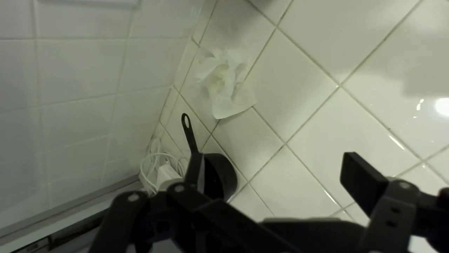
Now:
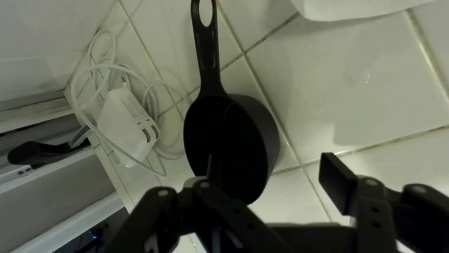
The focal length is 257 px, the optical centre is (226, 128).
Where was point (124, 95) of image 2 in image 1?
[166, 167]
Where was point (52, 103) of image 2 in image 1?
[132, 185]
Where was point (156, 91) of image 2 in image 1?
[181, 162]
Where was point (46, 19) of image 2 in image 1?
[128, 138]
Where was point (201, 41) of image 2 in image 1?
[187, 134]
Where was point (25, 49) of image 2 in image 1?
[120, 154]
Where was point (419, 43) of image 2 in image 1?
[259, 117]
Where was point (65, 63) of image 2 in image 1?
[138, 158]
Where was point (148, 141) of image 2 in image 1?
hidden
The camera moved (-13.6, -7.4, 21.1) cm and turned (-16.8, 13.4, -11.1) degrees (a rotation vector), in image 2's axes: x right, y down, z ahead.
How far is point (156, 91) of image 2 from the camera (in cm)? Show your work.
Same point in image 1: (181, 162)
Lens distortion: small
Corrected for the turn = (181, 162) rotated by (16.8, -13.4, 11.1) degrees = (116, 69)
Parallax in x = 116 - 156 = -40 px
Pixels from centre = 116 - 226 = -110 px
Depth = (focal length × move right - pixels from centre × move ahead) / parallax = (257 × (-13.6) - (-110) × 21.1) / (-40) = (-3495.2 - (-2321)) / (-40) = -1174.2 / (-40) = 29.4 cm
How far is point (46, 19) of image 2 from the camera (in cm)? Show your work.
Same point in image 1: (128, 138)
Lens distortion: small
Corrected for the turn = (128, 138) rotated by (16.8, -13.4, 11.1) degrees = (52, 28)
Parallax in y = 28 - 19 = 9 px, too small to triangulate
Depth ≈ 26.4 cm
